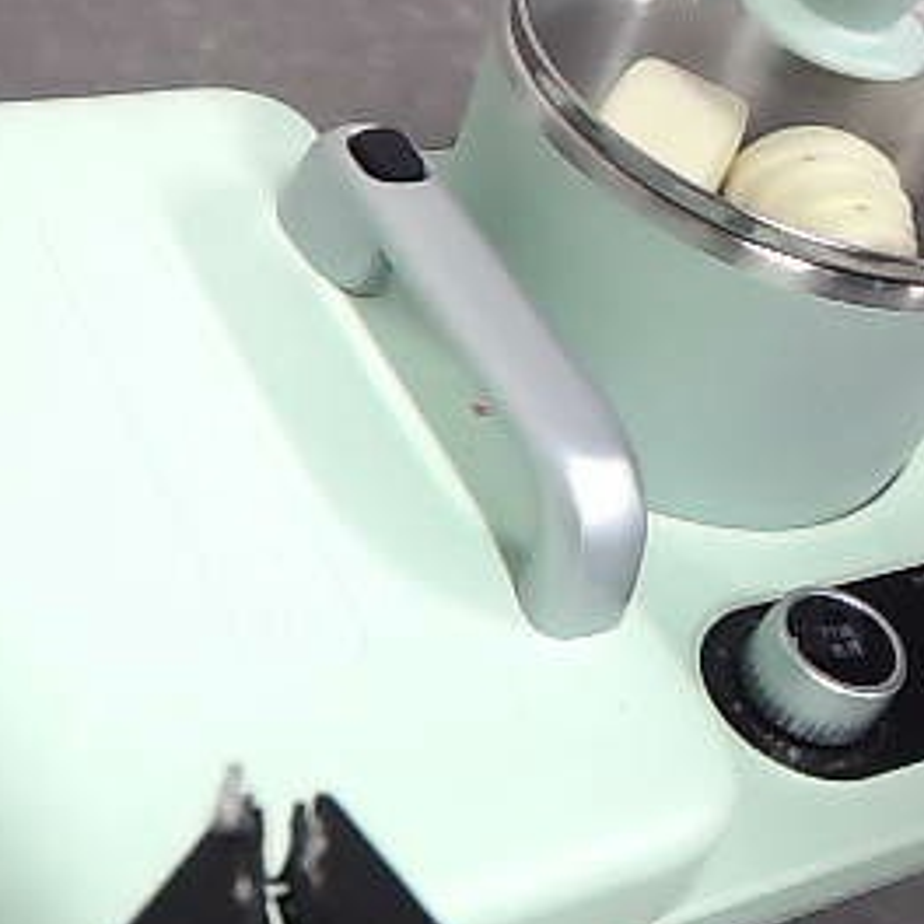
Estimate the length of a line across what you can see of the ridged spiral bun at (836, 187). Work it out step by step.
Actual span ≈ 4.6 cm
Endpoints: (737, 159), (912, 209)
Apparent span = sqrt((912 - 737)^2 + (209 - 159)^2) = 182 px
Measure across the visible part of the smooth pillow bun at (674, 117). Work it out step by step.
Actual span ≈ 3.7 cm
Endpoints: (617, 86), (736, 152)
Apparent span = sqrt((736 - 617)^2 + (152 - 86)^2) = 136 px
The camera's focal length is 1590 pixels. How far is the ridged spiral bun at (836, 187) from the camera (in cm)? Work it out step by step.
Distance = focal length * actual span / apparent span = 1590 * 4.6 / 182 = 40.2 cm
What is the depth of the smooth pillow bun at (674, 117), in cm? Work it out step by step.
Distance = focal length * actual span / apparent span = 1590 * 3.7 / 136 = 43.3 cm
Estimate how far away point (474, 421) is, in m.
0.35
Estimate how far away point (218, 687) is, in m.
0.31
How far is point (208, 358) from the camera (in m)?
0.37
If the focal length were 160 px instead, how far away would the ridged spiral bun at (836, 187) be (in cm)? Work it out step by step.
Distance = focal length * actual span / apparent span = 160 * 4.6 / 182 = 4.0 cm
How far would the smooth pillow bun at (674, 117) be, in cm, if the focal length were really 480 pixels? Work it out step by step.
Distance = focal length * actual span / apparent span = 480 * 3.7 / 136 = 13.1 cm
